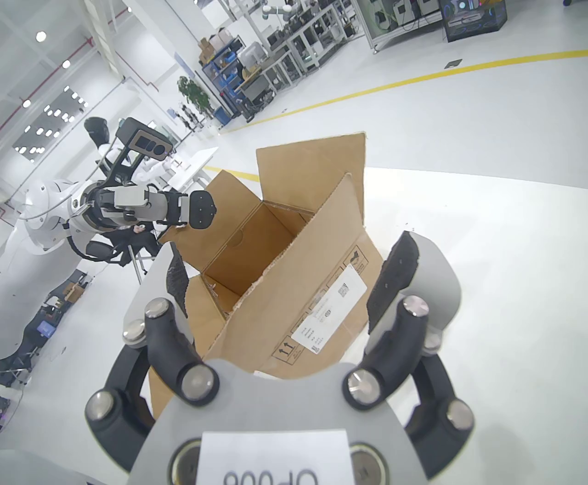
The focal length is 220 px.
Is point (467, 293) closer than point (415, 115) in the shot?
Yes

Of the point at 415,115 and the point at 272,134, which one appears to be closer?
the point at 415,115

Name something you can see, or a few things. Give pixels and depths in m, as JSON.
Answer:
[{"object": "labelled side wall", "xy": [322, 318], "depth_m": 0.305}]

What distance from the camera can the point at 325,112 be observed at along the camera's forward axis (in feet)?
8.951

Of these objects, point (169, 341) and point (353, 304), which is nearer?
point (169, 341)

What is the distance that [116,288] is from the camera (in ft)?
10.407

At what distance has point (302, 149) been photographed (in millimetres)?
353

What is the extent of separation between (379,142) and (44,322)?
572.8 cm

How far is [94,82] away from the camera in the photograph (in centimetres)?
498.1

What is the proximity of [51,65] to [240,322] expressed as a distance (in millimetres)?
7404

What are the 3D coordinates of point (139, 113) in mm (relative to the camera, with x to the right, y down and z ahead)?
(-3661, -3152, 5493)

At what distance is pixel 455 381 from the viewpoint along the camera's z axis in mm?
262

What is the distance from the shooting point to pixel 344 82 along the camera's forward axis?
293.7cm

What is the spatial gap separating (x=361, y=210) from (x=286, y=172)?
17.7cm

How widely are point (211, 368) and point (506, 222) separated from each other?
0.468 metres

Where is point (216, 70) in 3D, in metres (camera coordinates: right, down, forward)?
(-1.479, -3.703, 4.777)

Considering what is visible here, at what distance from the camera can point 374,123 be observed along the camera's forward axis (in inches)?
74.39

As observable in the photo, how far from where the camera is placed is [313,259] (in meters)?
0.259
